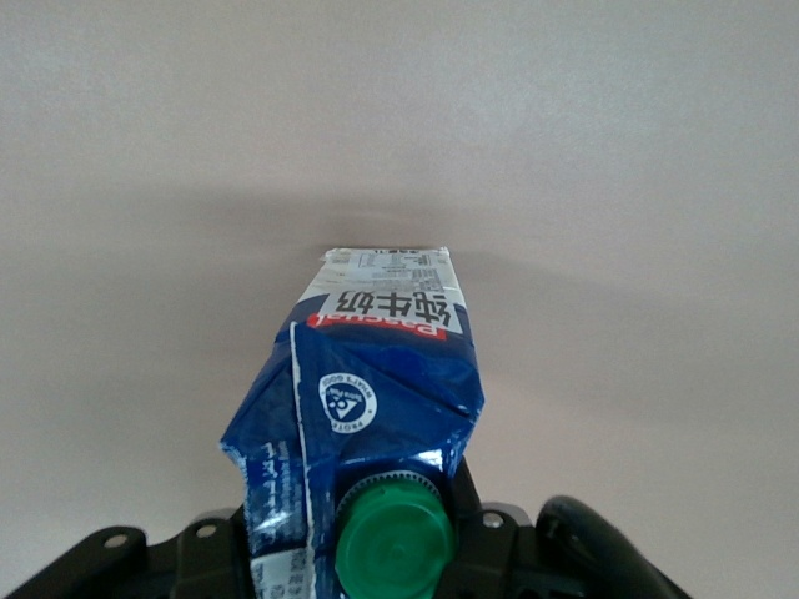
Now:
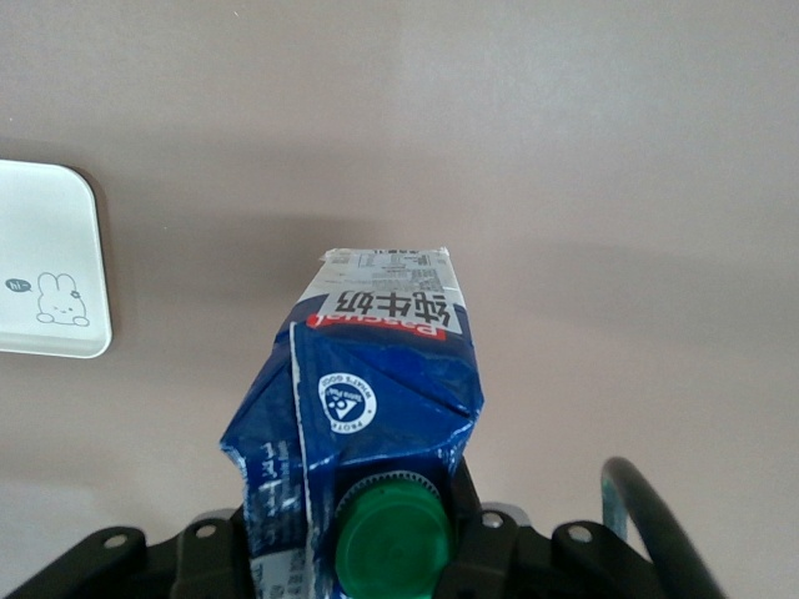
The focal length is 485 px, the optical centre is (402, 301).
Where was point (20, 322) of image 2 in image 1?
out of view
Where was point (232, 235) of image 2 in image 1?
out of view
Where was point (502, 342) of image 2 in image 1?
hidden
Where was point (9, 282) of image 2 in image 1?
out of view
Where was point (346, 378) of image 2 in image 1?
moved
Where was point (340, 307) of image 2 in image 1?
moved
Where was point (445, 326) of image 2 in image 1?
moved
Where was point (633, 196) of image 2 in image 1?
[560, 152]
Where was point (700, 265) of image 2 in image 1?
[679, 261]
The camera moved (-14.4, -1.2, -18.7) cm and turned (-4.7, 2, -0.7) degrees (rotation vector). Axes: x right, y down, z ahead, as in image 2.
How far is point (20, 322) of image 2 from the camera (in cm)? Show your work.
Match in image 1: out of view, so can't triangulate
Depth by eye ≈ 55.3 cm
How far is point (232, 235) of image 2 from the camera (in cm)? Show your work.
Match in image 1: out of view, so can't triangulate
Depth by eye ≈ 51.5 cm
